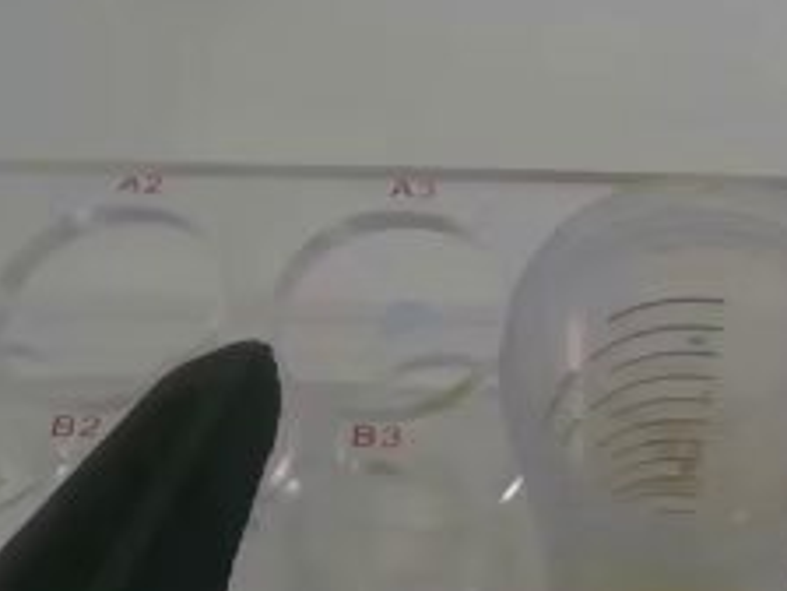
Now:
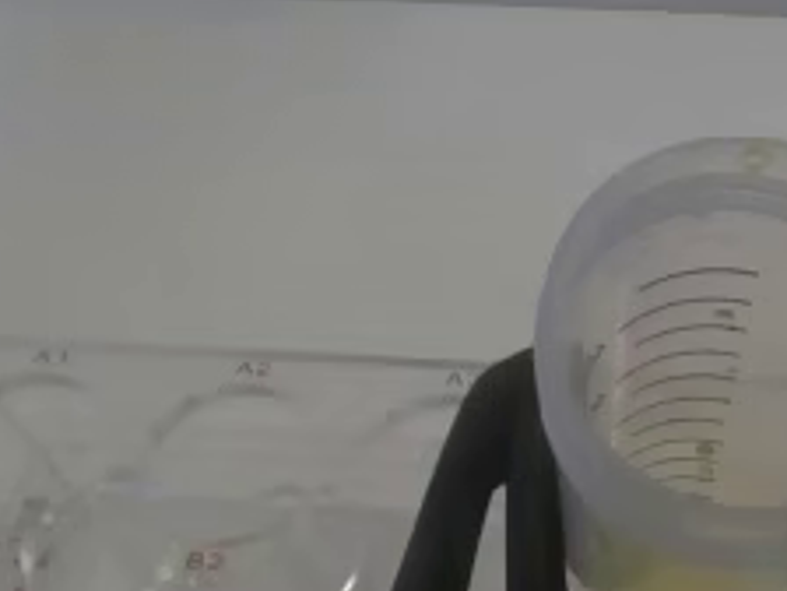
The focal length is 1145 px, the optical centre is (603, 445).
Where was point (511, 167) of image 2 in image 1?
out of view
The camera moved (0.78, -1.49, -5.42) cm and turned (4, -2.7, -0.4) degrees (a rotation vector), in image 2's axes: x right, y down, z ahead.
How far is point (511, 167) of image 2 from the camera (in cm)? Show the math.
Match in image 1: out of view, so can't triangulate
Estimated depth ≈ 31.9 cm
